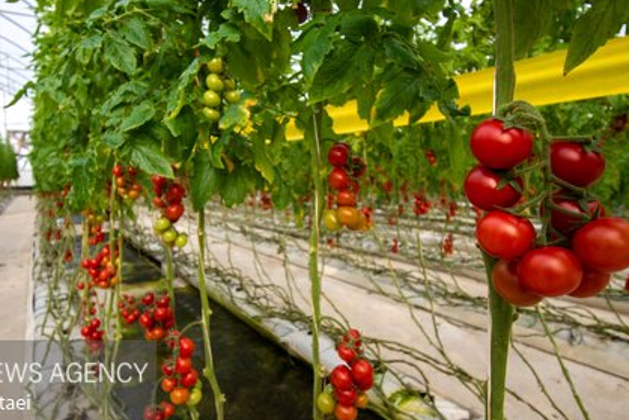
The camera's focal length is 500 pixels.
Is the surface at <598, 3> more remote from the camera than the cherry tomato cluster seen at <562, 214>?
yep

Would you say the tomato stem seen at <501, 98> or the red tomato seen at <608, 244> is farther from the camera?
the tomato stem

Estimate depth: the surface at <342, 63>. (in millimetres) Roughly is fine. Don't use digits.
four hundred thirty-three millimetres

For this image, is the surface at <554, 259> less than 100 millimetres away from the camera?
nope

